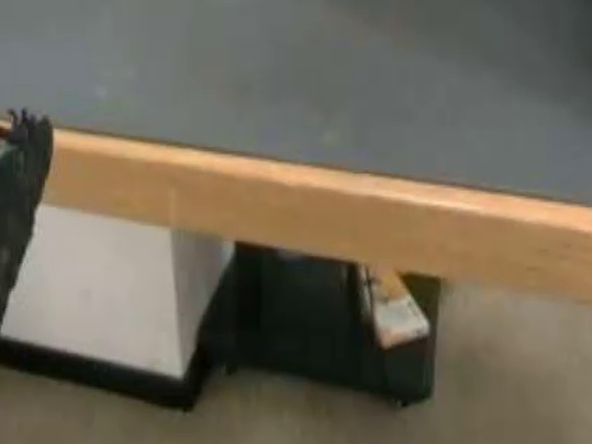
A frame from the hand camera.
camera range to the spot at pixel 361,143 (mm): 254
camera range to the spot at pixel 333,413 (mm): 1320
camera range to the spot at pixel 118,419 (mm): 1298
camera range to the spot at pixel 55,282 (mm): 1310
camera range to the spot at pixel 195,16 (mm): 358
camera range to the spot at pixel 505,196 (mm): 227
